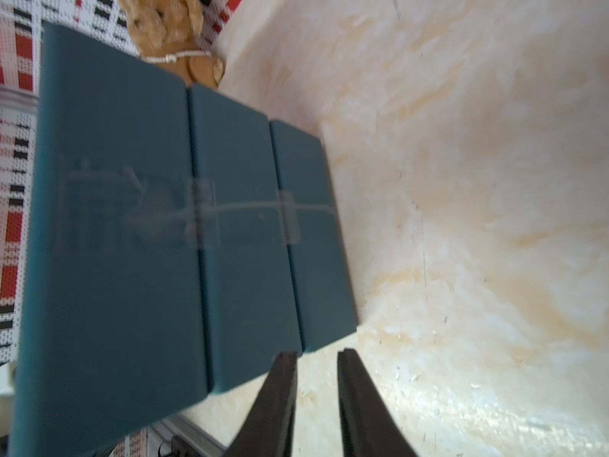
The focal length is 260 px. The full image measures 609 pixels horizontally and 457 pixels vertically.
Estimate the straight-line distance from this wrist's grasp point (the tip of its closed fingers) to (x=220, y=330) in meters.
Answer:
0.087

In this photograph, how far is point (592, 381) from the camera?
0.481 ft

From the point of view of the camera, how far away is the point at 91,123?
0.146 m

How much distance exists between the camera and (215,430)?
446mm

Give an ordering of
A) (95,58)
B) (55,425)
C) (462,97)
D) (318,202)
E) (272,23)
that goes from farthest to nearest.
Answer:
(272,23), (318,202), (462,97), (95,58), (55,425)

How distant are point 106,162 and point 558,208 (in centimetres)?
27.6

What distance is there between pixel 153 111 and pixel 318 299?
0.595 feet

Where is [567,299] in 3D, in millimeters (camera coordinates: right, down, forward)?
(165, 42, 156)

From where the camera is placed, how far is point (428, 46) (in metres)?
0.222

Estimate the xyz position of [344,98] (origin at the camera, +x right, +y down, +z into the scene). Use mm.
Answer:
(45, -136, 286)

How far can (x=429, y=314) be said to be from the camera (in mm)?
213

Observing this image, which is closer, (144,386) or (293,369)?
(293,369)

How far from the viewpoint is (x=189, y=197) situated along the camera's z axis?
17.3 centimetres

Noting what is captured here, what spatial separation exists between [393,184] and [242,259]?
15.2 cm

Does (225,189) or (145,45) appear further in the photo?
(145,45)

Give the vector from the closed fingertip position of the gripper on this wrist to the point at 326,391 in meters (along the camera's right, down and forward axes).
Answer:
(0.021, 0.118, 0.188)

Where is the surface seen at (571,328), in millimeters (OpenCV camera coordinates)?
(165, 58, 154)

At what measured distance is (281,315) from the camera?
7.74 inches

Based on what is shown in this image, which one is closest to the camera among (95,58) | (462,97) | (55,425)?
(55,425)

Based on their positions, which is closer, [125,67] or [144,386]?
[144,386]

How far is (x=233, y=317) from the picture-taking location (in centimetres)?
17.0

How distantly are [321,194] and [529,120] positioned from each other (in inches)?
6.89

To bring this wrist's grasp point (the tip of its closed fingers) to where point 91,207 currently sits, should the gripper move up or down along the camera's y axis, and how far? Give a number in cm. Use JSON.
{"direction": "up", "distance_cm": 6.0}

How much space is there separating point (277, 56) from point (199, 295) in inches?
13.88

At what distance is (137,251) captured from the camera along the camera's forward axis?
145 mm

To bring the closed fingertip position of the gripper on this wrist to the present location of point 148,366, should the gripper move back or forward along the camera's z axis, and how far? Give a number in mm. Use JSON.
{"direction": "forward", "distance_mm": 40}

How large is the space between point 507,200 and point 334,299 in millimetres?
156
